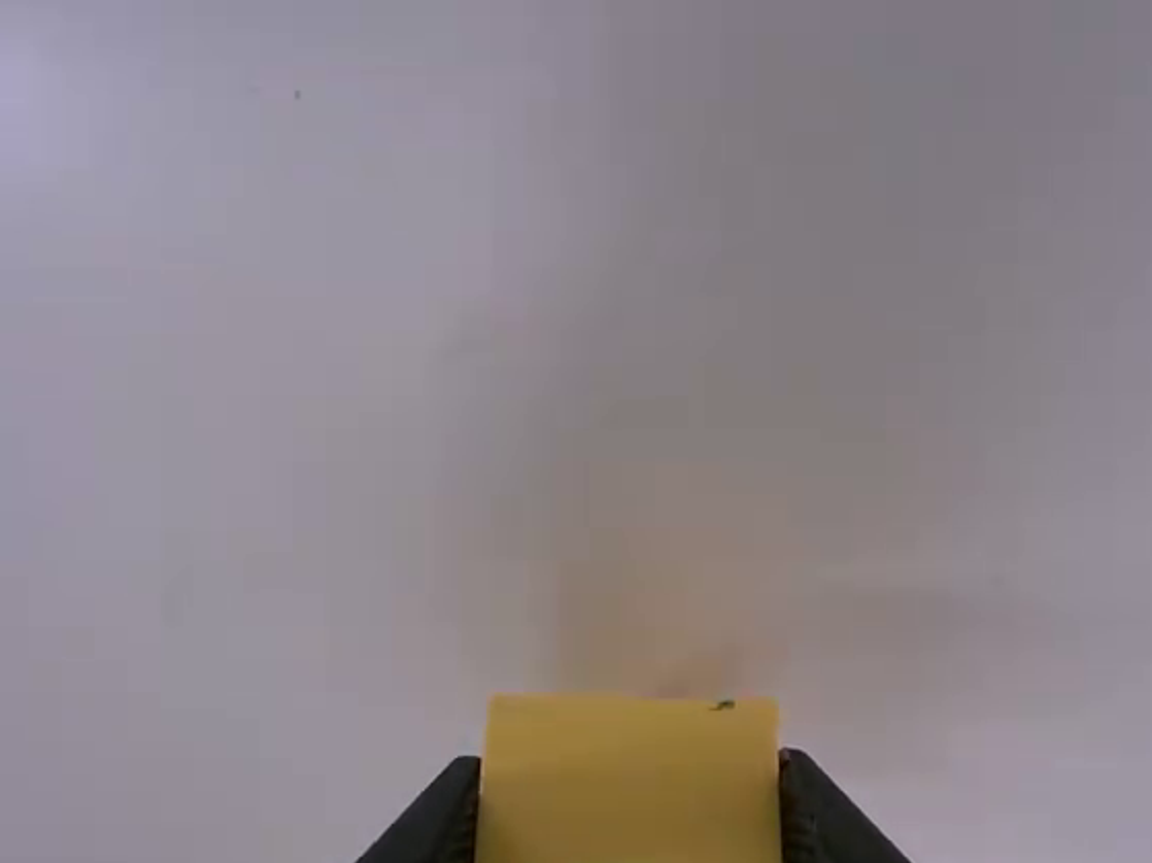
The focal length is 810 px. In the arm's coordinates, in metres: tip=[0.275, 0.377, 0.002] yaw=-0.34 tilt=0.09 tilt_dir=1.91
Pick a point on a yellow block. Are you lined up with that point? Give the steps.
Yellow block: at (631, 798)
Where the gripper would land: (630, 800)
Gap right in the image ≈ 0.000 m
Gap up in the image ≈ 0.005 m
Image right, in the arm's axes = (cos(yaw), sin(yaw)) = (cos(-0.34), sin(-0.34)) = (0.943, -0.333)
Image up, in the arm's axes = (-sin(yaw), cos(yaw)) = (0.333, 0.943)
Move = gap right × image right + gap up × image up = 0.000 × (0.943, -0.333) + 0.005 × (0.333, 0.943) = (0.002, 0.005) m
Goal = tip + move = (0.275, 0.377) + (0.002, 0.005) = (0.277, 0.382) m
Distance to move = √(0.002² + 0.005²) = 0.005 m
Lined up (within 0.02 m)? 0.005 < 0.02, so yes
